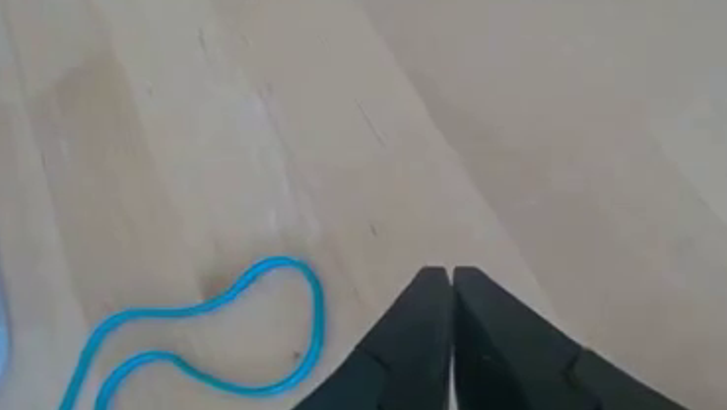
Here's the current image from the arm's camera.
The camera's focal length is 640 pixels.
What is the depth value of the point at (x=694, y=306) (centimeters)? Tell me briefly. In camera coordinates, the point at (x=694, y=306) has a depth of 15.3 cm.
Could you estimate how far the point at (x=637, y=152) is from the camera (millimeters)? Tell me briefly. The distance from the camera to the point at (x=637, y=152) is 169 mm.
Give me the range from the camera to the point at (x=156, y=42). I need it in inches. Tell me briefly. Along the camera's viewing axis, the point at (x=156, y=42) is 10.0 in out.
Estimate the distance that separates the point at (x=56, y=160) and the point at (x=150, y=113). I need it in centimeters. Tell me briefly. The Euclidean distance from the point at (x=56, y=160) to the point at (x=150, y=113) measures 4.6 cm.
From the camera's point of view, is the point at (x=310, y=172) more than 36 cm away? no
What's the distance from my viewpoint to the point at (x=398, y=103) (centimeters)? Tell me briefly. Seen from the camera, the point at (x=398, y=103) lies at a depth of 20.3 cm.
